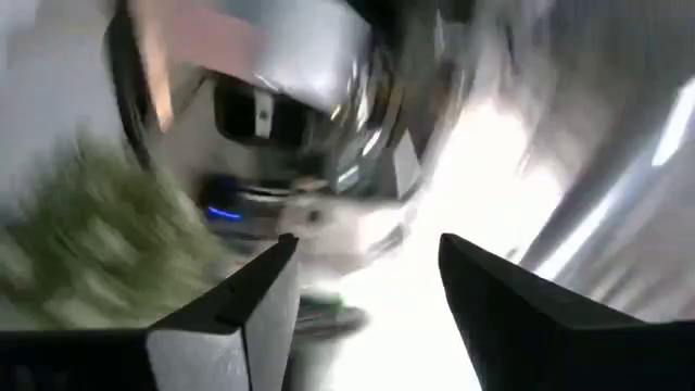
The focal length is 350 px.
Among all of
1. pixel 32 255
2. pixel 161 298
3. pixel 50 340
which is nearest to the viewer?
pixel 50 340

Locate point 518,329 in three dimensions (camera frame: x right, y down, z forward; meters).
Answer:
(0.033, 0.027, 0.067)

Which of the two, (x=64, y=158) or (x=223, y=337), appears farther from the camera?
(x=64, y=158)

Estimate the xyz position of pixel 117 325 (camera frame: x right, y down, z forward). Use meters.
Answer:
(-0.182, 0.107, 0.281)

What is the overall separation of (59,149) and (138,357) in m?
0.308

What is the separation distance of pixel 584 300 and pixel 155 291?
0.997 ft

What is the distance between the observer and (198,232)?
313 mm

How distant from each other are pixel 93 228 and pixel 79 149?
0.223 feet

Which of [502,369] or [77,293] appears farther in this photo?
[77,293]

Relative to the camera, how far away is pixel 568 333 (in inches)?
2.16

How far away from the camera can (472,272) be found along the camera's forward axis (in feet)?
0.275

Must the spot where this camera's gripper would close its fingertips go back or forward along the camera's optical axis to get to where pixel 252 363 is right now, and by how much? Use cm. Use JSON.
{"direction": "back", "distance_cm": 4.5}

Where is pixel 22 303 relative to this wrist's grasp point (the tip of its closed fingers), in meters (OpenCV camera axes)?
(-0.238, 0.060, 0.137)

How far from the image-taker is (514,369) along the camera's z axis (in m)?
0.070

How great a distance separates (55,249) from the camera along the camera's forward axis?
0.249 meters

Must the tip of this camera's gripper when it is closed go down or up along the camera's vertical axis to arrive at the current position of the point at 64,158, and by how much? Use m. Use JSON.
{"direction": "up", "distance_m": 0.044}

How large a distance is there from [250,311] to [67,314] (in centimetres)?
27.5

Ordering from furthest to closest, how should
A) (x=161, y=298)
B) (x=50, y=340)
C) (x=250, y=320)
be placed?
(x=161, y=298) → (x=250, y=320) → (x=50, y=340)

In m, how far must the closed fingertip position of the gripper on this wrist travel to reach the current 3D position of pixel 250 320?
0.054

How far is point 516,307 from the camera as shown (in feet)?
0.222

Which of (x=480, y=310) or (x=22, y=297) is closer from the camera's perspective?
(x=480, y=310)

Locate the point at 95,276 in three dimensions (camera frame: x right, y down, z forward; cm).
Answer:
(-18.5, 6.3, 25.8)

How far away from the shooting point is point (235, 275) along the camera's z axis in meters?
0.078

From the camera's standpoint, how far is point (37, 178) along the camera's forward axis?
0.255 metres

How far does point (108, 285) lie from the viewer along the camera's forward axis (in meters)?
0.265

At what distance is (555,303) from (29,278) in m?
0.322

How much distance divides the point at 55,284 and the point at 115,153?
0.106 metres
